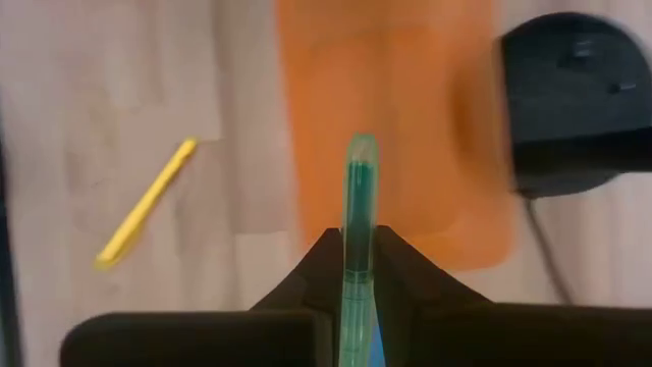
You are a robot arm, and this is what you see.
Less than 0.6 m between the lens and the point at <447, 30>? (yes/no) yes
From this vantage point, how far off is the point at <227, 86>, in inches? About 10.6 in.
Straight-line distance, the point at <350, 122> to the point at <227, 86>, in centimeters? Somewhere around 10.5 cm.
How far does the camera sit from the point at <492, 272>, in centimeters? It's about 26.0 cm away.
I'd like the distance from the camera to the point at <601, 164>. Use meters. Roughly 0.225 m.
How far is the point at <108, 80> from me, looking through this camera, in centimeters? That's 27.5 cm.
